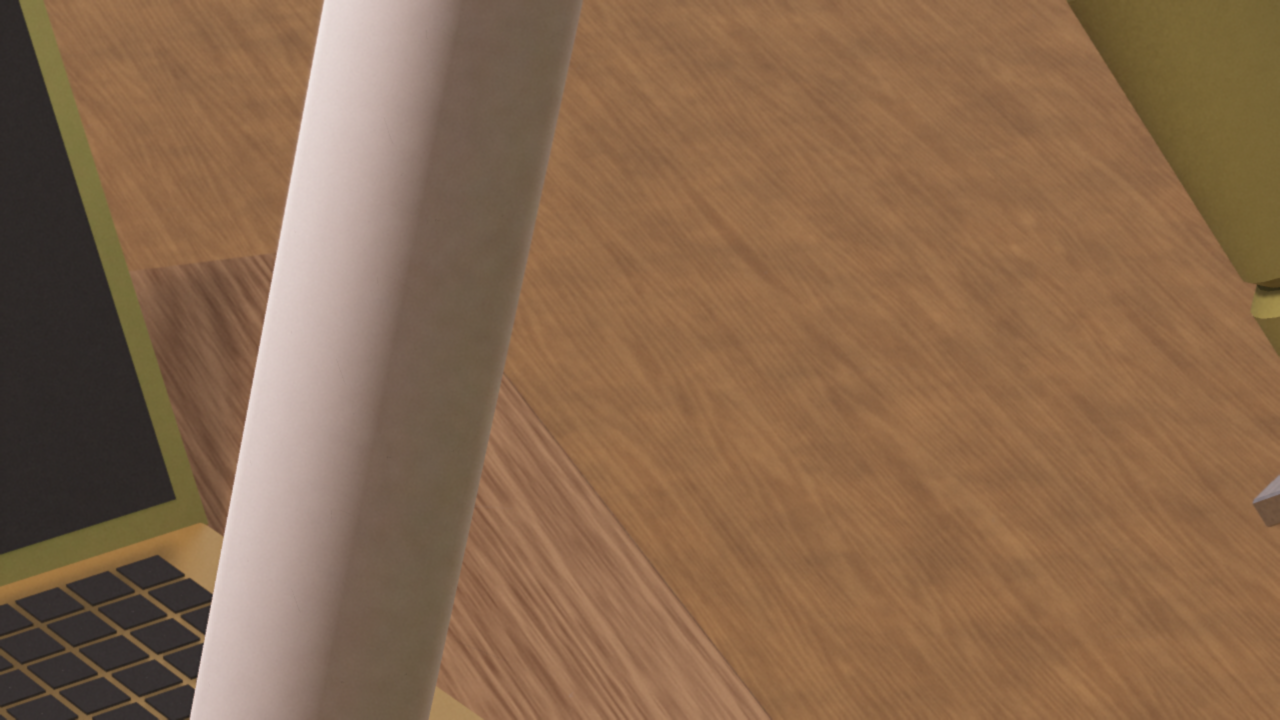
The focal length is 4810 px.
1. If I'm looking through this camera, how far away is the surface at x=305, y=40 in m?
3.84 m.
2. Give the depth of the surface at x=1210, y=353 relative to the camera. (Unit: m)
3.38 m.
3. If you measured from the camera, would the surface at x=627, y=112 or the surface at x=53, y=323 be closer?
The surface at x=53, y=323.
